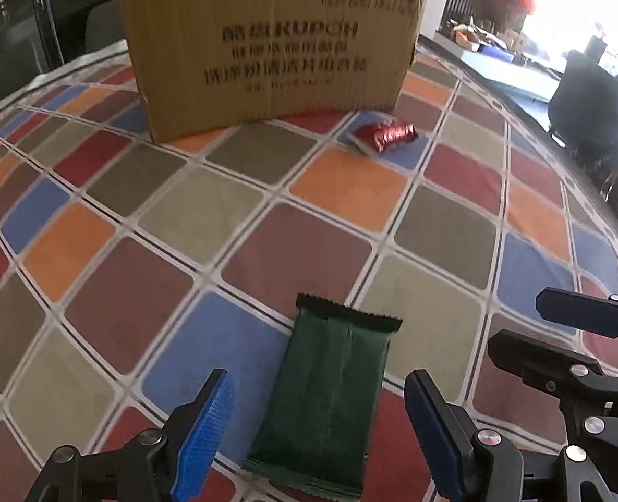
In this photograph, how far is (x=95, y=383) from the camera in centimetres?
13.1

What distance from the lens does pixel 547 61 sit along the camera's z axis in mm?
2063

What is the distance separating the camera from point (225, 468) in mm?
114

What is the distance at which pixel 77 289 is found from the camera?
162mm

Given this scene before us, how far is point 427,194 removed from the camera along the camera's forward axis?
223 mm

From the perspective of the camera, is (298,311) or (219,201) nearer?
(298,311)

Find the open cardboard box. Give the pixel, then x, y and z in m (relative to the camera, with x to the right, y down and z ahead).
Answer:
(270,37), at (-0.029, -0.159, 0.198)

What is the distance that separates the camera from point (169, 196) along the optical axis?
0.21 metres

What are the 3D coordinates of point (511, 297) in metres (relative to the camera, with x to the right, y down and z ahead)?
(0.131, 0.027, 0.176)

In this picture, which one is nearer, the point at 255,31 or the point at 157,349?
the point at 157,349

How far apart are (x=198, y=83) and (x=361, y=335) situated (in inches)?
8.31

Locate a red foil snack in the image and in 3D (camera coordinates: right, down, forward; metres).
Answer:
(386, 133), at (0.059, -0.094, 0.236)

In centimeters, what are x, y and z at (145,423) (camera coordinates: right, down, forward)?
(-8.0, 7.9, 12.3)

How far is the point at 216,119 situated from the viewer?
9.66 inches

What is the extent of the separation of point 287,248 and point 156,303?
81 millimetres

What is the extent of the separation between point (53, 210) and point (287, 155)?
0.648 ft

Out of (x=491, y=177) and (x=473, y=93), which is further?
(x=473, y=93)

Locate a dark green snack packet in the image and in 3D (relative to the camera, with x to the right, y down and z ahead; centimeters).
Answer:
(331, 397), at (1.0, 6.3, 12.8)

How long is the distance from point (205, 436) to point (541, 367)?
122mm

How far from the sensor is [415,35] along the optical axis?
0.22 m
